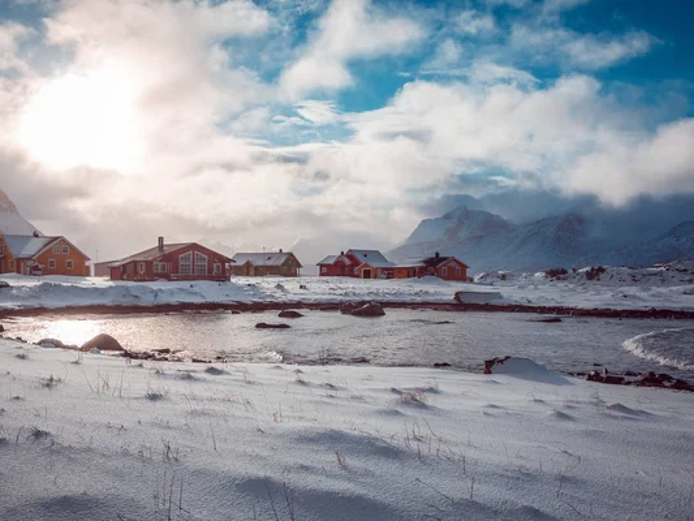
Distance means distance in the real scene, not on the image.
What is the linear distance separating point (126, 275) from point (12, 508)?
5306cm

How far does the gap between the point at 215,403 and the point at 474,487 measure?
123 inches

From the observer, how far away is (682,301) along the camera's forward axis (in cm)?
3435

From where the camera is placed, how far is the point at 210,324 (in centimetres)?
2116

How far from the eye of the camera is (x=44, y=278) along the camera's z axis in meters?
45.7

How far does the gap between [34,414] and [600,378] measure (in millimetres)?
10127

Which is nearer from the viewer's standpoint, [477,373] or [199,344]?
[477,373]

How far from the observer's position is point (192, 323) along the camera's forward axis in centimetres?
2157

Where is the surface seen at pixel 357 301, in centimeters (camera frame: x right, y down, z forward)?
(77, 315, 3558)

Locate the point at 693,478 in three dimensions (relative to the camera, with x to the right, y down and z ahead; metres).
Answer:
(2.88, 1.81, 3.97)

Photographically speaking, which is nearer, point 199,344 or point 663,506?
point 663,506

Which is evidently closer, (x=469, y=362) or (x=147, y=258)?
(x=469, y=362)

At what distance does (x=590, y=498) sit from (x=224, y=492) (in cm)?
258

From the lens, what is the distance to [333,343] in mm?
16024

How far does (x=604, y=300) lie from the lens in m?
35.5

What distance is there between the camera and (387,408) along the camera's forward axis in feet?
18.7

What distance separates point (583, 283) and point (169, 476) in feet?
189

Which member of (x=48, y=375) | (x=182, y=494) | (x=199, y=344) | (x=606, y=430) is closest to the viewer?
(x=182, y=494)

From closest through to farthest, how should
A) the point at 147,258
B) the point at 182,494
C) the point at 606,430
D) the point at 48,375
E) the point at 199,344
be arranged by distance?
the point at 182,494 → the point at 606,430 → the point at 48,375 → the point at 199,344 → the point at 147,258

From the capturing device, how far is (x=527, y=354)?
46.7 feet

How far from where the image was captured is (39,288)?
27876mm

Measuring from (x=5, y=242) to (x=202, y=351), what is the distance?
181 feet

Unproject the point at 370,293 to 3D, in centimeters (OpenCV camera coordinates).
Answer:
(200, 290, 4047)
